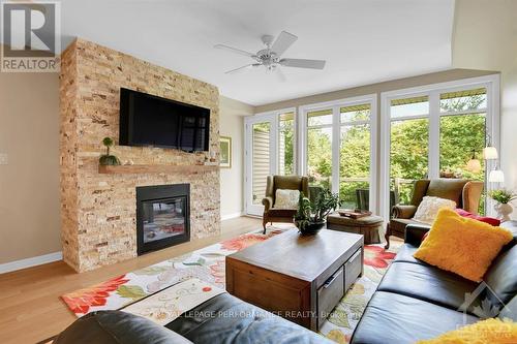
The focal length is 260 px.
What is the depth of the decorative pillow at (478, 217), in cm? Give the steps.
Opposite edges: (456, 211), (500, 223)
Physical size ≈ 36.7 cm
Size in pixels = √((500 − 456)² + (223 − 211)²) = 46 px
Distance = focal length × physical size / size in pixels = 260 × 36.7 / 46 = 207.4 cm
